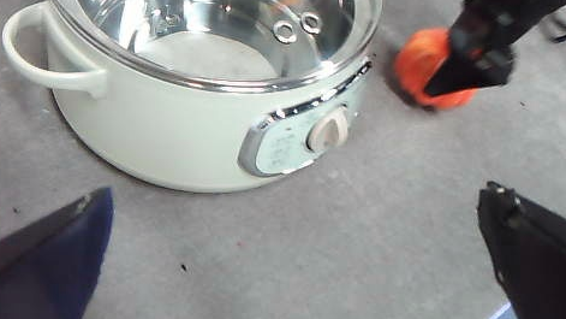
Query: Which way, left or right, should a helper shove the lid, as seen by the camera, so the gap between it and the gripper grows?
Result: Left
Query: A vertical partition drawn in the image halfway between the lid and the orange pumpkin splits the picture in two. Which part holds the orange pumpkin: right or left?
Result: Right
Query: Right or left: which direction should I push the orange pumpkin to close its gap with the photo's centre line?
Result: Left
